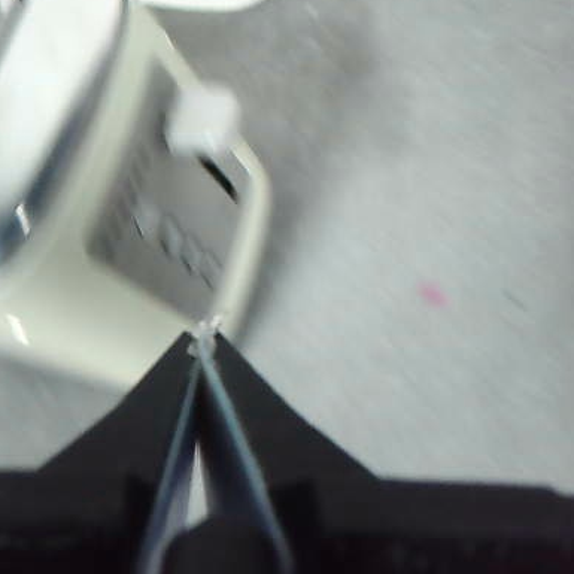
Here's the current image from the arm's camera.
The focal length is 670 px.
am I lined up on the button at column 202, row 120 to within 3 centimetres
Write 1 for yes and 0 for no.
1
